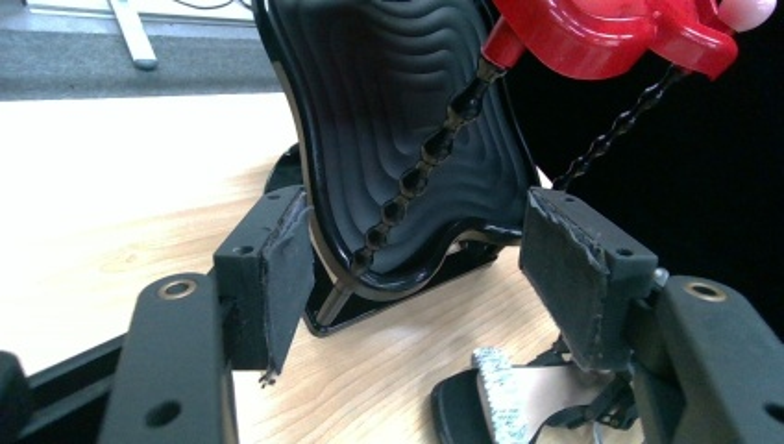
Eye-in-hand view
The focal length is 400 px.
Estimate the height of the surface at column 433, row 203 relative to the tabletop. approximately 11.0 cm
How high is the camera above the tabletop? approximately 35.0 cm
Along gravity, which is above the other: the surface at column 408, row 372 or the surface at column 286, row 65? the surface at column 286, row 65
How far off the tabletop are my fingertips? approximately 27.9 cm
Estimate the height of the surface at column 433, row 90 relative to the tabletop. approximately 16.2 cm
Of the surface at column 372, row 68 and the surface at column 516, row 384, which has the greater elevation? the surface at column 372, row 68
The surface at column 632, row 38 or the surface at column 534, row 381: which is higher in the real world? the surface at column 632, row 38
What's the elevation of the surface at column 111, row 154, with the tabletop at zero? approximately 0.0 cm
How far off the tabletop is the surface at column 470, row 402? approximately 2.3 cm
